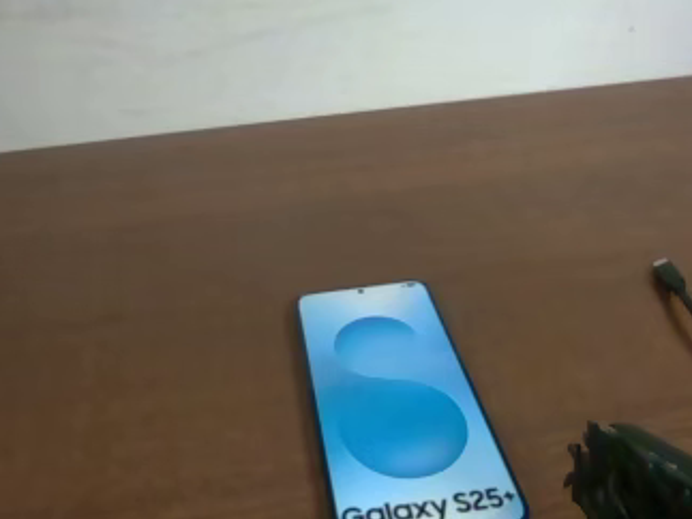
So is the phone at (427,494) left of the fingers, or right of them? Right
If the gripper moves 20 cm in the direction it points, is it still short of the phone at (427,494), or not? Nope
